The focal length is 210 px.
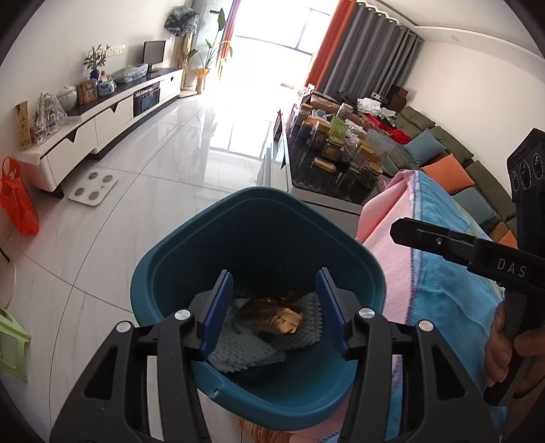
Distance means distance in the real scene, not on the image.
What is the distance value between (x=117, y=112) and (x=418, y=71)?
409.8 centimetres

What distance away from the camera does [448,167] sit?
1399 mm

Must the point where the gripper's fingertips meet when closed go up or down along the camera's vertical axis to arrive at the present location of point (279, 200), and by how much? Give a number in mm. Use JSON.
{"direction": "up", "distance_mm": 57}

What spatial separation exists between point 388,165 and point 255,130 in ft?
4.409

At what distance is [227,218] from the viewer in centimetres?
21.1

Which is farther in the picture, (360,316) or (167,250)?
(167,250)

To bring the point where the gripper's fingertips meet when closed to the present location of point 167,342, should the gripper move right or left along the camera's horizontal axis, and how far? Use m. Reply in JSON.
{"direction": "left", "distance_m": 0.037}

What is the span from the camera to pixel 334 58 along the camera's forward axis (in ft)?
8.189

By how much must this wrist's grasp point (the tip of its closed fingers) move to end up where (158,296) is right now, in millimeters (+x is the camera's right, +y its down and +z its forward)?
(-93, 27, 12)

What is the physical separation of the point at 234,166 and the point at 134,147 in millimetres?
803

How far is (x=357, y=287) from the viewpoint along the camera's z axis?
0.211m

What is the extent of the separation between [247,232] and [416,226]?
0.580 feet

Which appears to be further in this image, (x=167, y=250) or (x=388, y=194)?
(x=388, y=194)

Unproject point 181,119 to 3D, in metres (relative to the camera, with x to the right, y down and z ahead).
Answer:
(-0.906, -0.973, 1.725)

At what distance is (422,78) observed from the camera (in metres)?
2.113

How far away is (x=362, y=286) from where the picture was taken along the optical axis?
0.671ft

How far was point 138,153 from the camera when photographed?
121.3 centimetres

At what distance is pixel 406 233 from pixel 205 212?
168 mm

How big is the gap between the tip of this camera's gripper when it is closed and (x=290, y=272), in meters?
0.133

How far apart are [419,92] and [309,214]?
3.619 meters

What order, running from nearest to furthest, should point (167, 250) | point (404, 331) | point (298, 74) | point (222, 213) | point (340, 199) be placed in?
1. point (404, 331)
2. point (167, 250)
3. point (222, 213)
4. point (340, 199)
5. point (298, 74)

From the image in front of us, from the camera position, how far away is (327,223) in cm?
22.1

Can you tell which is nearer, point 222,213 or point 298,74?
point 222,213

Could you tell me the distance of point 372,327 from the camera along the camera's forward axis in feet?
0.206

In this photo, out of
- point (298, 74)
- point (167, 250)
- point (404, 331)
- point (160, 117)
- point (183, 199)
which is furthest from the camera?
point (298, 74)

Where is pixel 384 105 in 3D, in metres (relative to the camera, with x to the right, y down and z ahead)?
(1.798, -1.871, 2.721)

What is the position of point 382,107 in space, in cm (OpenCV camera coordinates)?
(163.1, -169.8, 252.9)
